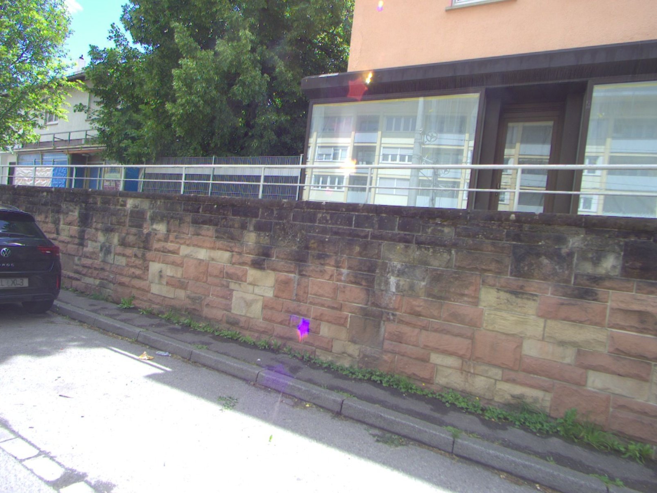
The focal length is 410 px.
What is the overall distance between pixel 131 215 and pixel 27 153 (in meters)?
20.5

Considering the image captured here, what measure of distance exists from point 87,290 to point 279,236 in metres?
4.29

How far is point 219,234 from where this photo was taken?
5595mm

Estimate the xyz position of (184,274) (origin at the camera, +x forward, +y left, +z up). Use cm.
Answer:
(591, 214, -40)

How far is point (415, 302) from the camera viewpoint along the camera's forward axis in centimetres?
425

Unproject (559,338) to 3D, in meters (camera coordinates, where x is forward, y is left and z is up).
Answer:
(3.67, -2.04, -0.79)

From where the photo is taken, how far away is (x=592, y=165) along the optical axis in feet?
12.3

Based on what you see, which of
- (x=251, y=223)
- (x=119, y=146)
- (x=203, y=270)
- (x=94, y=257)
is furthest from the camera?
(x=119, y=146)

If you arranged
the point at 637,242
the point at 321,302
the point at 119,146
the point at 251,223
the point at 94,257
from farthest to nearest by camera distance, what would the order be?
the point at 119,146, the point at 94,257, the point at 251,223, the point at 321,302, the point at 637,242

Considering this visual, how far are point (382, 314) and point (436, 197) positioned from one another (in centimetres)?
363

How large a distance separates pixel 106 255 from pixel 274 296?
11.8ft

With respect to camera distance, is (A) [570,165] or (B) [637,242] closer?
(B) [637,242]

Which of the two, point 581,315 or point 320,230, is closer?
point 581,315

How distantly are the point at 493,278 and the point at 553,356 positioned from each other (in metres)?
0.82

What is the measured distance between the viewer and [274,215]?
5.18 m

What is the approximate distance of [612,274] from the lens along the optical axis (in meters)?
3.49

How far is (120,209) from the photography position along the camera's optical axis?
6.73 metres

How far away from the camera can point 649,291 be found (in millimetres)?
3373

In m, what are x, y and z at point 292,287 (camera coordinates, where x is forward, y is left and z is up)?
(5.02, 0.46, -0.49)

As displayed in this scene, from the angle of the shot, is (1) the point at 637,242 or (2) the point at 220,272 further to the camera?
(2) the point at 220,272

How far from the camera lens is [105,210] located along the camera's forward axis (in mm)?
6953

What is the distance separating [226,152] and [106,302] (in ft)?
15.5

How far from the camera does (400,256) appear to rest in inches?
172
